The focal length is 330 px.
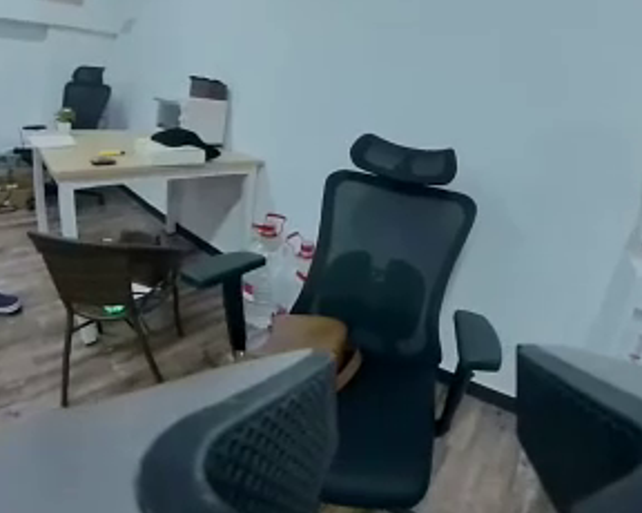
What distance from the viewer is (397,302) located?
1053mm

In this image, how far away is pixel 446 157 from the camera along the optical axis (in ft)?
3.247

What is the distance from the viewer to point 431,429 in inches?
29.68

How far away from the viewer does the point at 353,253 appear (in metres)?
1.119

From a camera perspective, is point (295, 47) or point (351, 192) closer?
point (351, 192)

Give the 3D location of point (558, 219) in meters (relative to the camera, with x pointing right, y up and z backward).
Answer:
(0.828, 0.100, -0.992)

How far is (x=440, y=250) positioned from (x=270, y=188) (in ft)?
3.706

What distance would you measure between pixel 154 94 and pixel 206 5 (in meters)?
0.913

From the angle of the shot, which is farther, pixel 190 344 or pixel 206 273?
pixel 190 344

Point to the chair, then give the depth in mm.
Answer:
(388, 308), 1059 mm

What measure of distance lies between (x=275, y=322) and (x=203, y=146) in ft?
3.129

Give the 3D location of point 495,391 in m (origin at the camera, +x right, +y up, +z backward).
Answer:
(0.725, -0.631, -1.348)

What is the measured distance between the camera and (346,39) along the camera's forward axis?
1355 mm

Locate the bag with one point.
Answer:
(317, 333)

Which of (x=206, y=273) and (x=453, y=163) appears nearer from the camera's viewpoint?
(x=206, y=273)

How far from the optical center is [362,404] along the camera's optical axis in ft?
2.728

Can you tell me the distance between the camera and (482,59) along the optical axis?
3.272ft

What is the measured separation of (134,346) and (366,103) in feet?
4.997

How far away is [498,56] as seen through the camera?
95.7 cm
